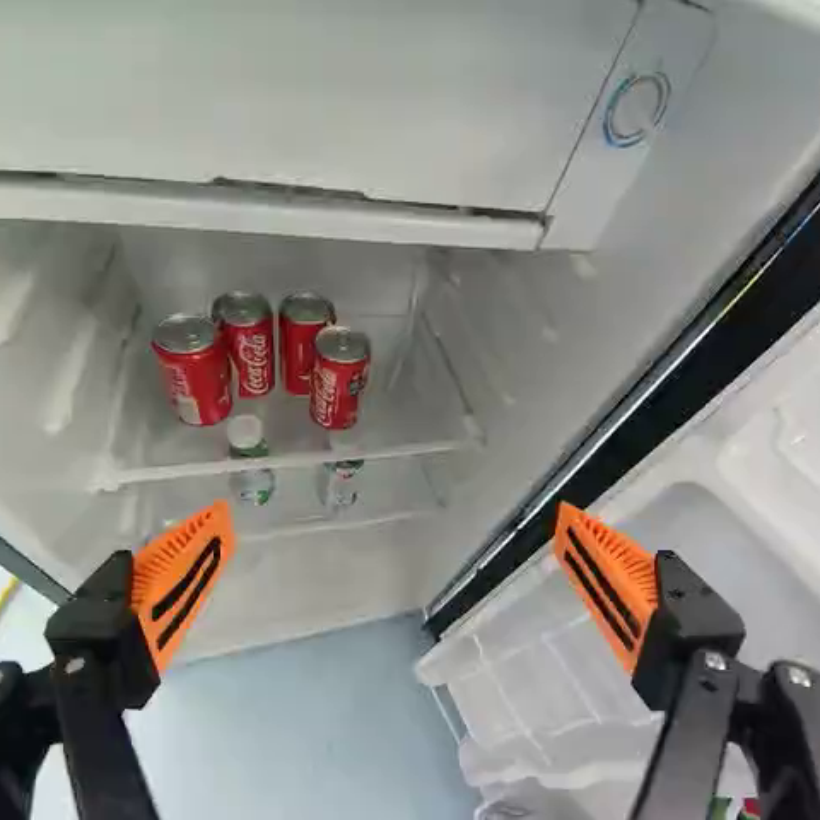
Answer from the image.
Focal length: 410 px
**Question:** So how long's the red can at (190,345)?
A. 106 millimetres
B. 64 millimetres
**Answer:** A

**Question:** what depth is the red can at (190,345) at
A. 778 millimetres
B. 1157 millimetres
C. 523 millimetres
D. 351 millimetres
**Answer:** D

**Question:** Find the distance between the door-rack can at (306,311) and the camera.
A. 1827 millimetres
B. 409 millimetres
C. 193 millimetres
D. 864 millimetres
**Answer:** B

